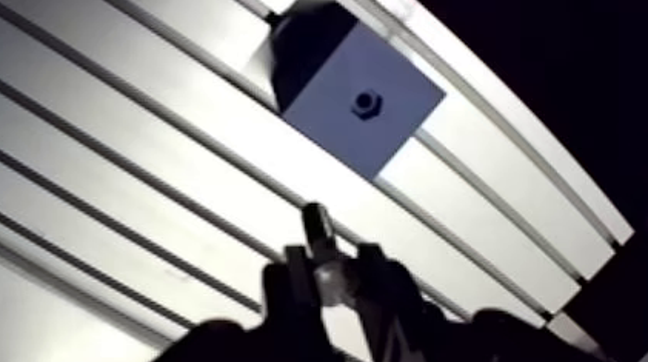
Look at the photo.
Measure how far point (430, 214) and point (268, 211) are from each other. Report lengths in millimetres. Answer in JSON. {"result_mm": 137}
Measure how far point (428, 93) and point (468, 107) are from each other. Report lengths in millimetres. Answer in JSON. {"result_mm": 98}
Measure how far point (223, 23) and point (487, 276) are from each other. Report lengths in millimetres. Answer in JSON. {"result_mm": 320}
